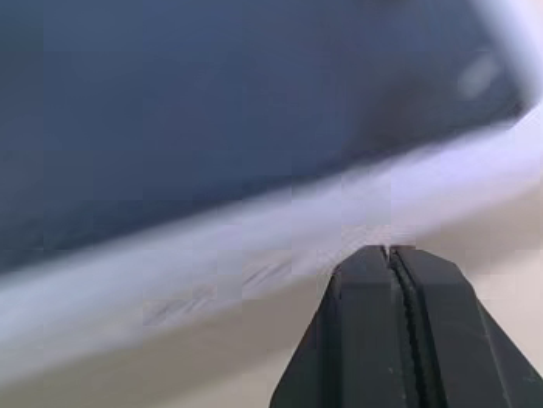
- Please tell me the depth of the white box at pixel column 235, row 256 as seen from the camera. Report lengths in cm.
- About 10.0 cm
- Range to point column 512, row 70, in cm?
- About 11.8 cm
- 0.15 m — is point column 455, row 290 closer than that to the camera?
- Yep
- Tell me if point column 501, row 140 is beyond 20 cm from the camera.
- Nope
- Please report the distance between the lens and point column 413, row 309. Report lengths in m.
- About 0.073 m
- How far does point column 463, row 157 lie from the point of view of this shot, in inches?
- About 4.3 in
